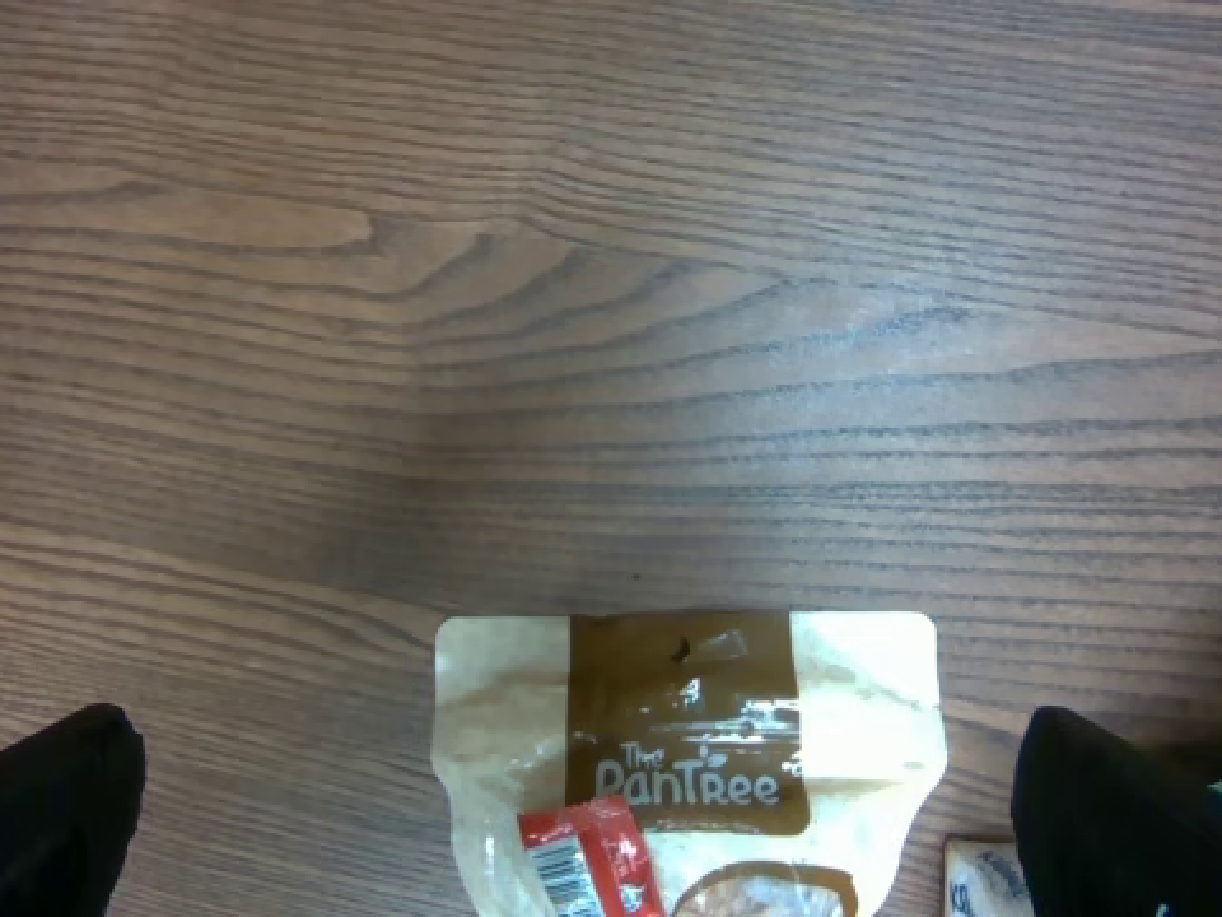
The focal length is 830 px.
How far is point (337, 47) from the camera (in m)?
0.26
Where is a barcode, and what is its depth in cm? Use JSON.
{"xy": [556, 857], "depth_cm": 23.8}
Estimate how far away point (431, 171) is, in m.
0.26
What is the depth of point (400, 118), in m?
0.26
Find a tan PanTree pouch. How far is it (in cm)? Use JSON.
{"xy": [749, 722], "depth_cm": 24.7}
